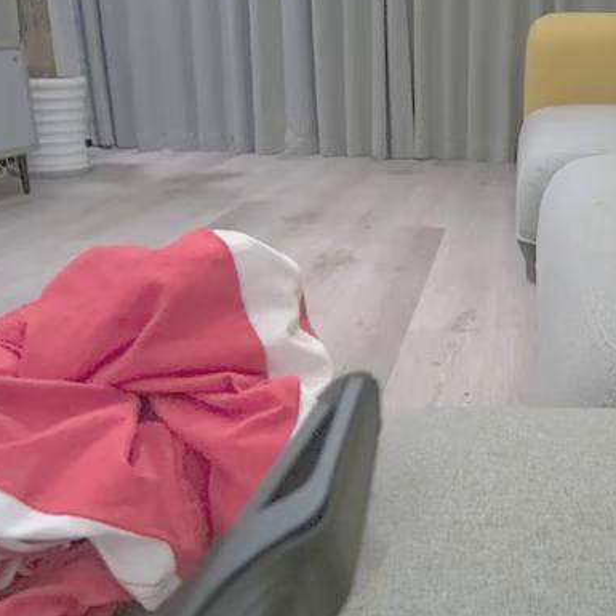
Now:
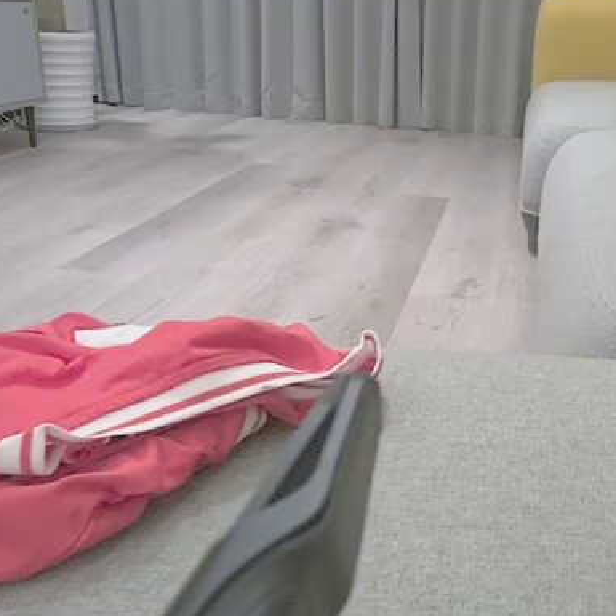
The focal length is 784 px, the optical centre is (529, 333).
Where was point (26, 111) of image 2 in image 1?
[18, 158]
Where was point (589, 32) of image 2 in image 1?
[579, 57]
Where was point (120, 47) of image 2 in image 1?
[112, 90]
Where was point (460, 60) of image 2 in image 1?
[451, 88]
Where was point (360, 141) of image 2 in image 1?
[355, 174]
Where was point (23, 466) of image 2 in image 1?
out of view
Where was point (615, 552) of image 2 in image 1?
out of view
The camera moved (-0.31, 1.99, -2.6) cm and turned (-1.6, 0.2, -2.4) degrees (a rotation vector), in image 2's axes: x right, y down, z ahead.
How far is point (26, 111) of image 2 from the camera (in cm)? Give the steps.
Match in image 1: (18, 158)
Lens distortion: too large to triangulate
Depth ≈ 264.9 cm
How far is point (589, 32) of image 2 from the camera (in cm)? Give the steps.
Match in image 1: (579, 57)
Lens distortion: small
Without the rotation = (579, 57) rotated by (1.6, -0.2, 2.4) degrees = (589, 35)
Disparity in y = 35 − 32 = 3 px, too small to triangulate
Depth ≈ 278.3 cm
